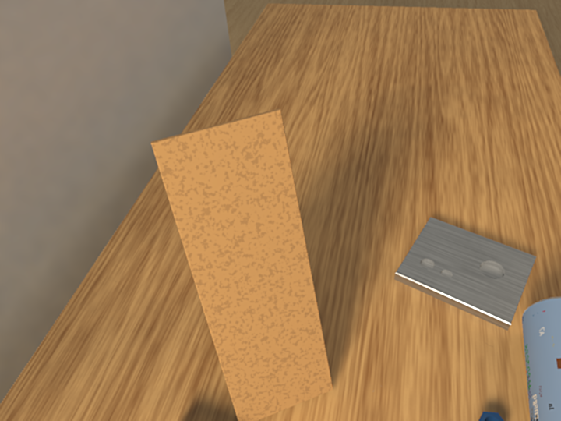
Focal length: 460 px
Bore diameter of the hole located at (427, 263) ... 0.6 inches
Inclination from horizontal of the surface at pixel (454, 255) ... 0°
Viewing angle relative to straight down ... 46°
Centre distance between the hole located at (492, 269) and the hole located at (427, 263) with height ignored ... 2.5 inches
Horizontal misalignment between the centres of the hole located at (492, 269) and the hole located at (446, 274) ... 1.8 inches
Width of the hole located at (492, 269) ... 0.9 inches
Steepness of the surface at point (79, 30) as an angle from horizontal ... 90°
